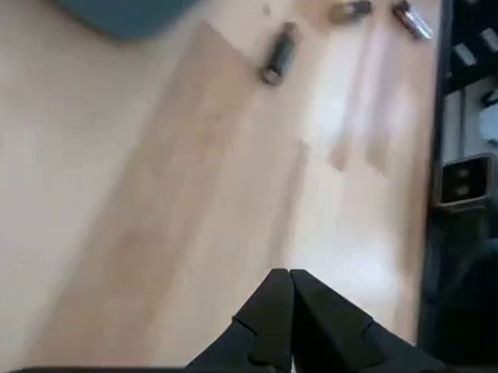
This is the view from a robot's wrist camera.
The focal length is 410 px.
> Is the teal bin near 130,13 closer to the right or left edge of the photo?
A) left
B) right
A
> If the teal bin near 130,13 were pushed sideways toward the image's nearest edge, would it go left or right?
A) right
B) left
B
